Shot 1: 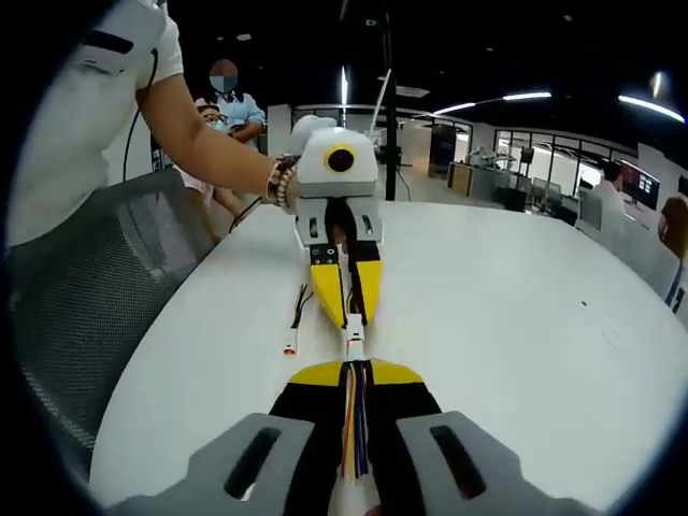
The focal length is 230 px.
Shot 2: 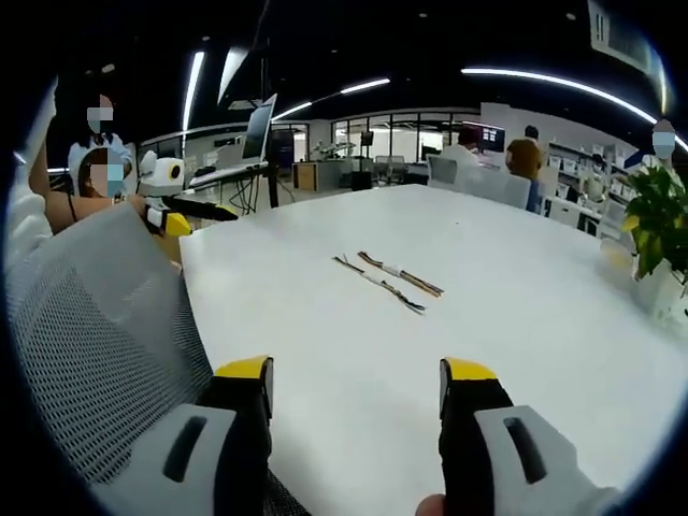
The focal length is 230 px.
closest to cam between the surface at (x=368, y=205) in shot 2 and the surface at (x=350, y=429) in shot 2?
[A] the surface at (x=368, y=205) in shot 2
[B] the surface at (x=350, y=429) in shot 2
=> B
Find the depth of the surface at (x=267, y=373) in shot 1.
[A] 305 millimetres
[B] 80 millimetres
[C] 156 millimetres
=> C
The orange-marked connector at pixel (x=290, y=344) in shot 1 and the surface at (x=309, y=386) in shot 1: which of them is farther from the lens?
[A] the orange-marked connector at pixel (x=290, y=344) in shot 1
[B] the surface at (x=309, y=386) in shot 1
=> A
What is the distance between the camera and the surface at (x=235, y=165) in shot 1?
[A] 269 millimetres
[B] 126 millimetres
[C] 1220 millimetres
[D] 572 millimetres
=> A
